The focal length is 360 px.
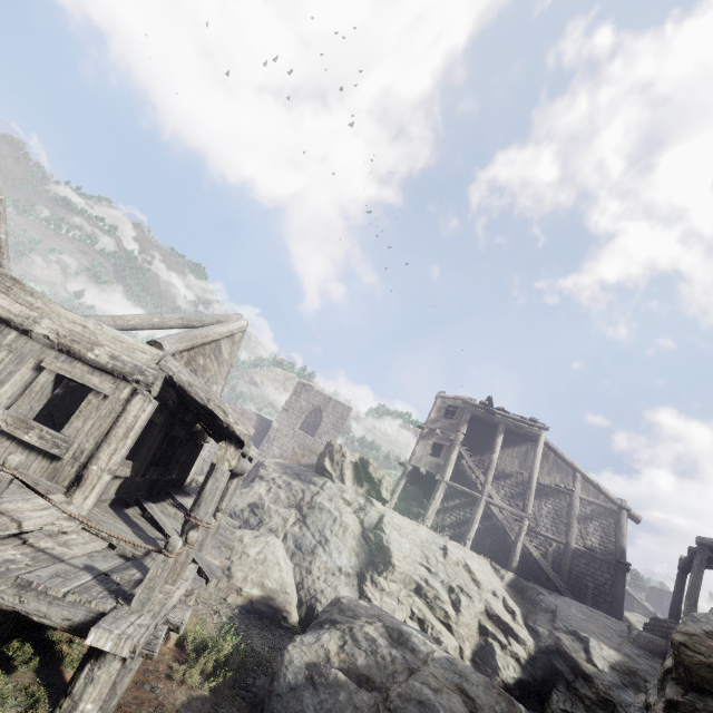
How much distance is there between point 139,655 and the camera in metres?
3.89

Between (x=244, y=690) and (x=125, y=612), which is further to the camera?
(x=244, y=690)

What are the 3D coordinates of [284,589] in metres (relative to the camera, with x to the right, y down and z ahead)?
(-2.62, 8.52, 13.01)

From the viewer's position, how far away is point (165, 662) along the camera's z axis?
7898mm

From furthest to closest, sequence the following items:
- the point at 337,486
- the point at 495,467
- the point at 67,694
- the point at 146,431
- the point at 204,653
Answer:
the point at 495,467 > the point at 337,486 > the point at 204,653 > the point at 146,431 > the point at 67,694

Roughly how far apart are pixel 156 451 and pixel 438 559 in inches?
488

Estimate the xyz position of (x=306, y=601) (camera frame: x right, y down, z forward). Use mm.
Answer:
(-1848, 9115, 13289)

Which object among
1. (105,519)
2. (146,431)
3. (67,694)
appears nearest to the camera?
(67,694)

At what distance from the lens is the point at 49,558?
4.57 meters

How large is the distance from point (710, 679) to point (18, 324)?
1173cm

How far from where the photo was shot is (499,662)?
42.5 ft

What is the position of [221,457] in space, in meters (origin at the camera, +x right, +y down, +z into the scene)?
(-2.72, 2.03, 7.17)

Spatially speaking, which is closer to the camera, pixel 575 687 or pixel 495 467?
pixel 575 687

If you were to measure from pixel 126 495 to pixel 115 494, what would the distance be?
29.5 inches

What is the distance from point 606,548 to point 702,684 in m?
19.6

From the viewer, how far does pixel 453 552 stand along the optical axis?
16047 millimetres

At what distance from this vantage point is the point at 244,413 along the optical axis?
34000 mm

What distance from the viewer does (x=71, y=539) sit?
544 cm

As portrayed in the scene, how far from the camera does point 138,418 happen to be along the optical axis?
6.80 m

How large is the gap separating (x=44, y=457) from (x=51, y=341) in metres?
2.19

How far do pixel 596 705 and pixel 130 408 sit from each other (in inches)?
642

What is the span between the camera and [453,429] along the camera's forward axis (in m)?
23.4

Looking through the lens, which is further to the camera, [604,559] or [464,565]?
[604,559]
